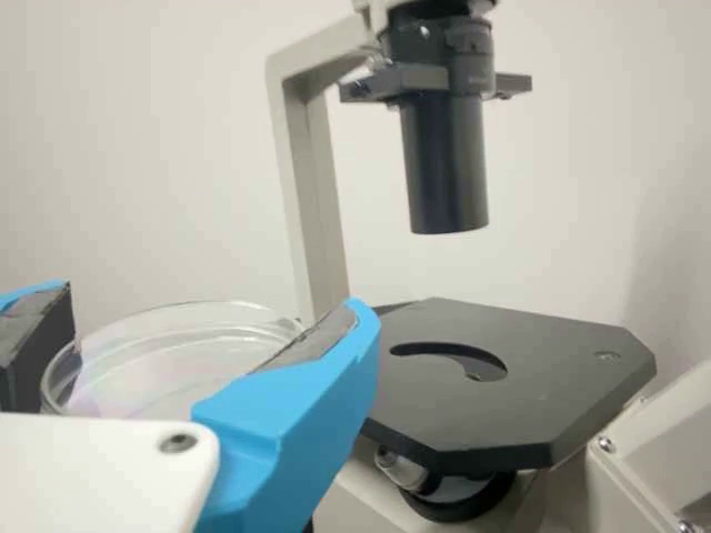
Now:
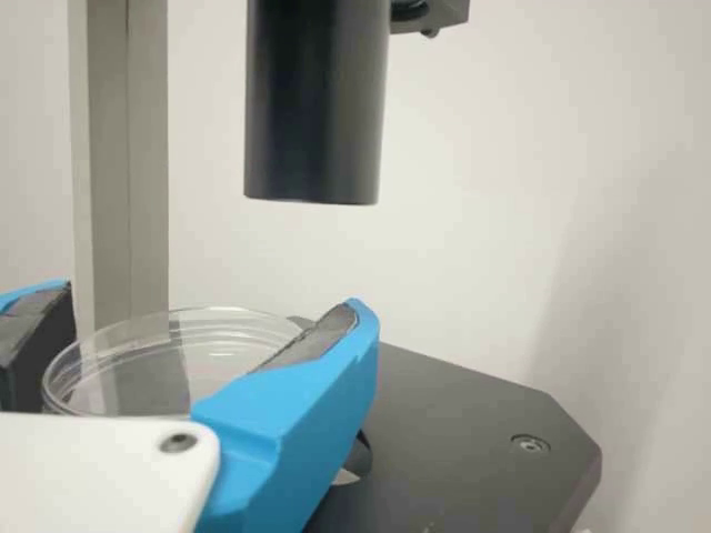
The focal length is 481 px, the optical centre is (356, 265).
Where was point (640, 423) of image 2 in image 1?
out of view
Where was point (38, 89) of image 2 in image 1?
[210, 207]
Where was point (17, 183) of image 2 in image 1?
[198, 279]
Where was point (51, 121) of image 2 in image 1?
[220, 229]
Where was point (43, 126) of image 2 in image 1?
[215, 234]
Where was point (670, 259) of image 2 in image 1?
out of view
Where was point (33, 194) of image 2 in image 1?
[210, 286]
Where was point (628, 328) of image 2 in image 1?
out of view
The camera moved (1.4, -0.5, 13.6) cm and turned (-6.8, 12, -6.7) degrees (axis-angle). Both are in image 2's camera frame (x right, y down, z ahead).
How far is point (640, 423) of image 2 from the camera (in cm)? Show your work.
In image 1: out of view, so can't triangulate
Estimated depth: about 34.2 cm
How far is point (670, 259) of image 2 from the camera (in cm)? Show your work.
In image 1: out of view, so can't triangulate
Estimated depth: about 31.5 cm
